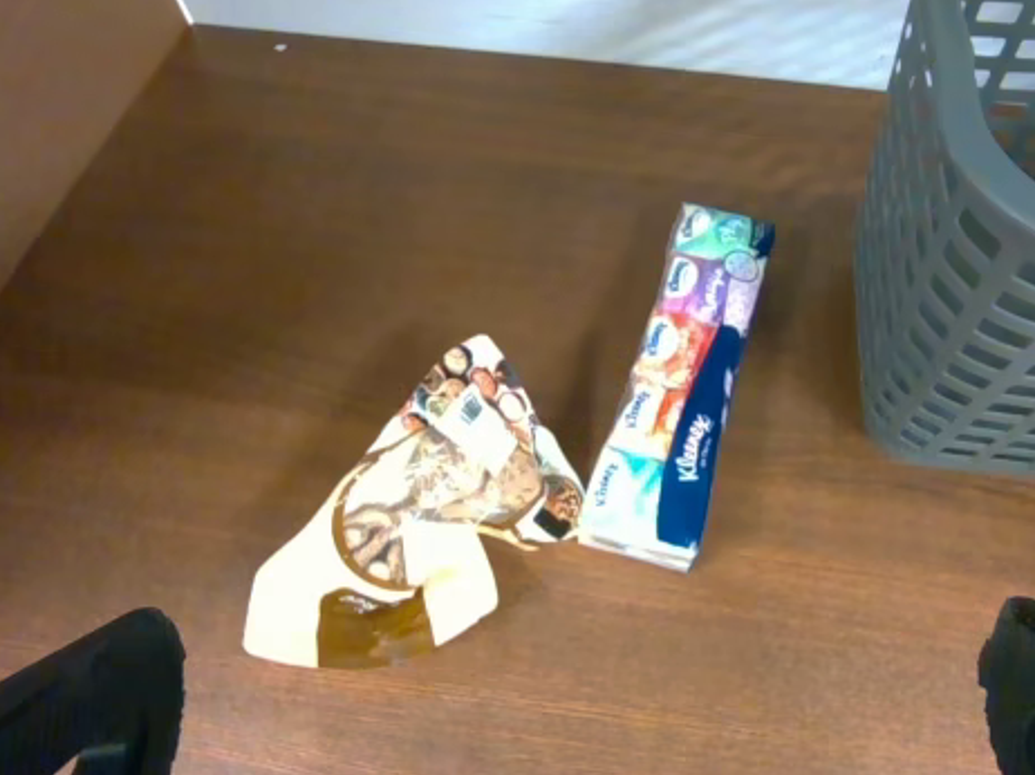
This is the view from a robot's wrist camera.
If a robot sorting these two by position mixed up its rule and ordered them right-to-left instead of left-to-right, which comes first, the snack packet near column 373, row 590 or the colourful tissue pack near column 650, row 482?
the colourful tissue pack
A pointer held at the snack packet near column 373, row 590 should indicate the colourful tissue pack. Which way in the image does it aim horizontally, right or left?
right
